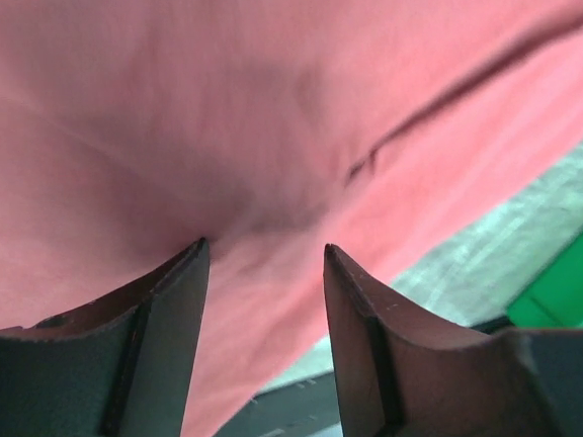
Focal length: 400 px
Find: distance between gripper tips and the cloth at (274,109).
I'd put it at 5.2 cm.

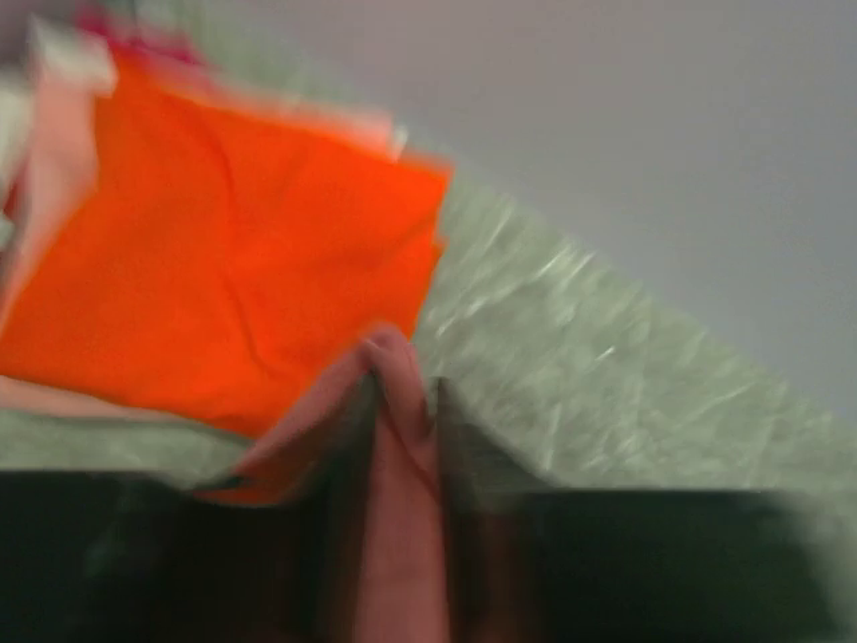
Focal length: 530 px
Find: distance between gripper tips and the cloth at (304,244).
I'd put it at 20.8 cm.

